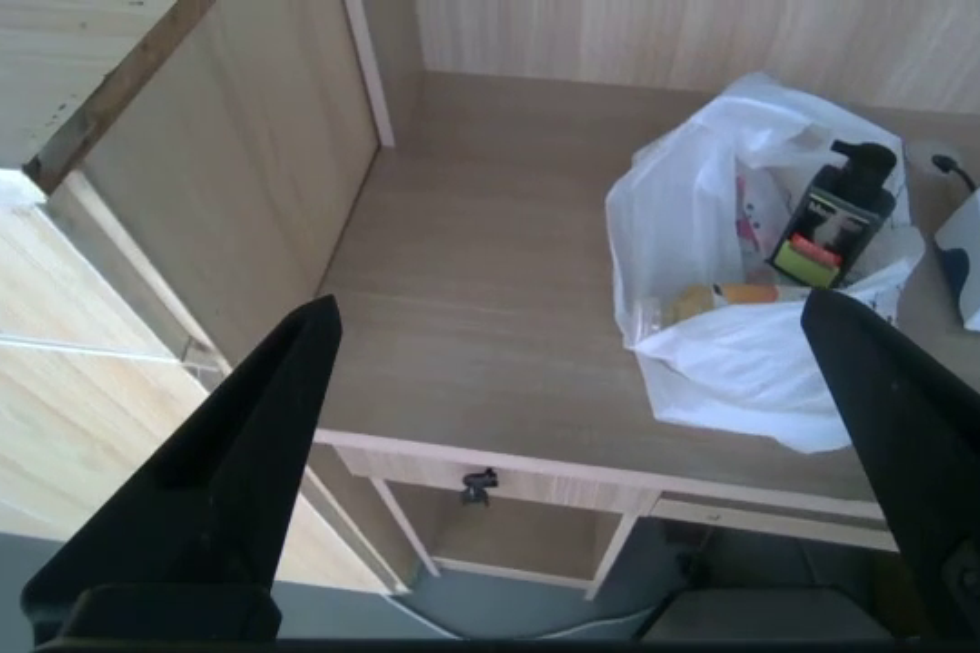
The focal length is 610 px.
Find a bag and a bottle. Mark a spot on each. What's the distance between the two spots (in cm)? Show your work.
Bag: at (734, 380), depth ~ 42.1 cm
Bottle: at (846, 207), depth ~ 45.2 cm
Offset across the image ~ 16.0 cm
Depth offset = 45.2 - 42.1 = 3.1 cm
Total distance = sqrt(offset across the image**2 + depth offset**2) = sqrt(16.0**2 + 3.1**2) = 16.3 cm
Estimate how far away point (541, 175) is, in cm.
61.0
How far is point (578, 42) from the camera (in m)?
0.65
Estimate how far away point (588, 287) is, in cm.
52.9
